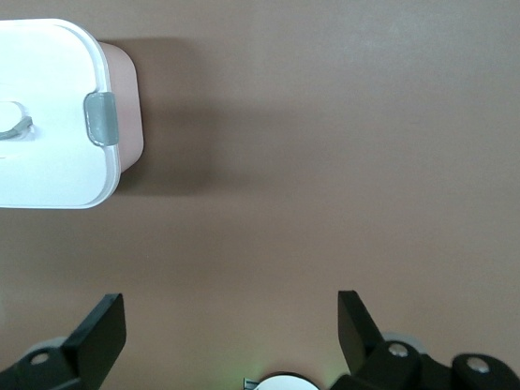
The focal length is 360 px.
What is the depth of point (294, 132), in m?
0.562
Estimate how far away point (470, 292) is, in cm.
58.6
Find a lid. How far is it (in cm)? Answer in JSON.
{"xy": [36, 127], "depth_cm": 45.6}
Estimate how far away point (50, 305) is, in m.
0.734
